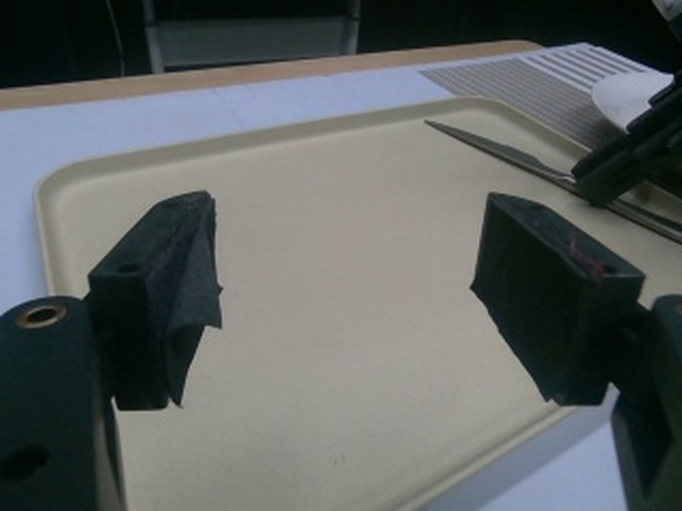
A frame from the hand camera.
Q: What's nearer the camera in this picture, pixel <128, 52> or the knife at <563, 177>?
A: knife at <563, 177>
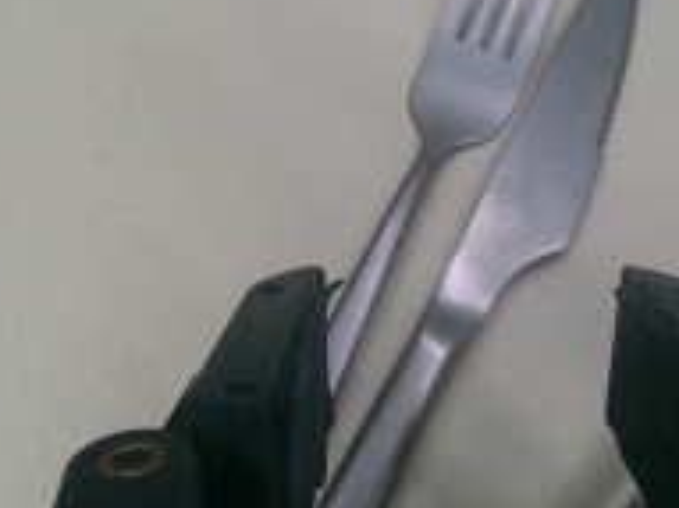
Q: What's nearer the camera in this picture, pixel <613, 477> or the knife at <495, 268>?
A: pixel <613, 477>
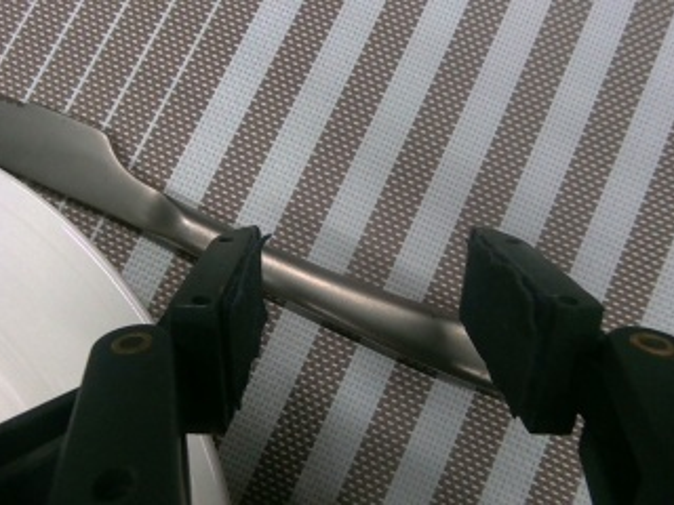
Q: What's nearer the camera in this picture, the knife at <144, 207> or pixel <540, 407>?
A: pixel <540, 407>
